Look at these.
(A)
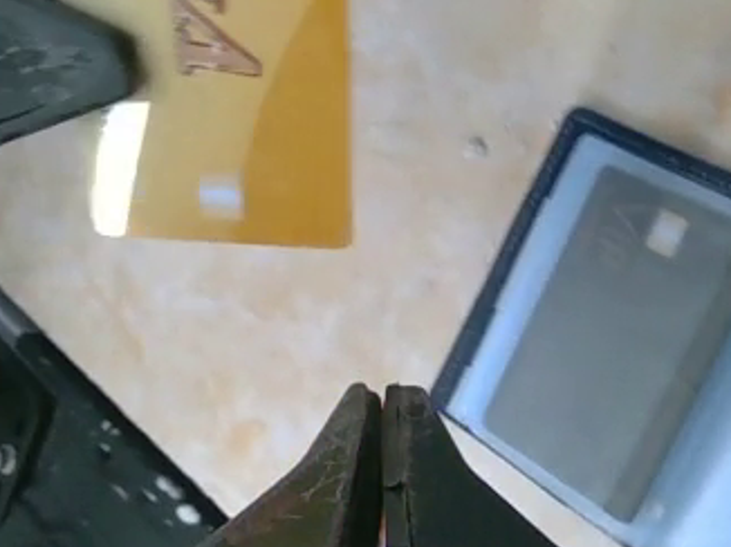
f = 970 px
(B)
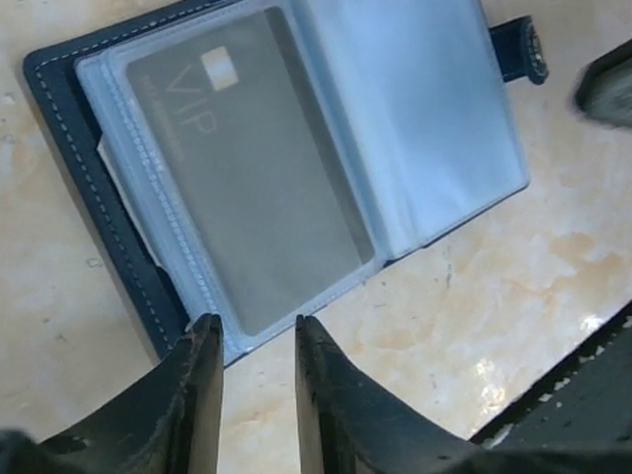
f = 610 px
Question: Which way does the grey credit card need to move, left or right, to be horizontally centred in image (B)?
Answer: right

